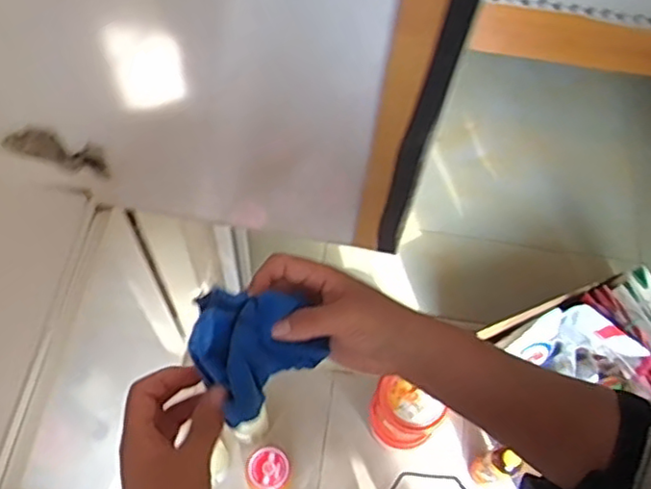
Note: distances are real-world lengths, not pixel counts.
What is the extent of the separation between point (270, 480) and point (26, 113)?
2.775 feet

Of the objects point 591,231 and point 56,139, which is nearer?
point 56,139

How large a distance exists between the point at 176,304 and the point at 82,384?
0.29 metres

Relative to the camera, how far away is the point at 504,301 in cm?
168.9

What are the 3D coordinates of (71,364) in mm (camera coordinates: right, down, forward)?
(-503, 237, 1285)

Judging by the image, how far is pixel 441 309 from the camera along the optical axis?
164.1 centimetres

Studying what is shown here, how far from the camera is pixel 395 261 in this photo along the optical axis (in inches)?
64.20

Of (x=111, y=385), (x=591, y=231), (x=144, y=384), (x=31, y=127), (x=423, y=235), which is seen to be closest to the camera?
(x=144, y=384)

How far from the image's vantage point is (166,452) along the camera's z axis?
1.290ft

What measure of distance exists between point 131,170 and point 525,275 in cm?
123.5

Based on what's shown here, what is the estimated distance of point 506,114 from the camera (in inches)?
74.96

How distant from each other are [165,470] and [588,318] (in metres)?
1.11

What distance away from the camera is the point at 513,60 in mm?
1852

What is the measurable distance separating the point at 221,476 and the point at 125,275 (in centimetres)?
50.1

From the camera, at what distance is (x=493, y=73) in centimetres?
185.1

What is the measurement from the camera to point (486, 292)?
169.4cm

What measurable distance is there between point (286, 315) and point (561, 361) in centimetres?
111.2

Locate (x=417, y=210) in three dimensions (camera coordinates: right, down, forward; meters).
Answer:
(0.237, -0.088, 1.664)

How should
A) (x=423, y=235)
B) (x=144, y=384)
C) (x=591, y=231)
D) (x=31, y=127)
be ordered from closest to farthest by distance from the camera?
(x=144, y=384)
(x=31, y=127)
(x=423, y=235)
(x=591, y=231)

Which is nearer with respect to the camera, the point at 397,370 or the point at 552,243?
the point at 397,370

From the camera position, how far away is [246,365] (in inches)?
15.70

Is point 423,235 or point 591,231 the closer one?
point 423,235

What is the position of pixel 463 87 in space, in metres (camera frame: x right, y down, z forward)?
(0.389, -0.442, 1.822)
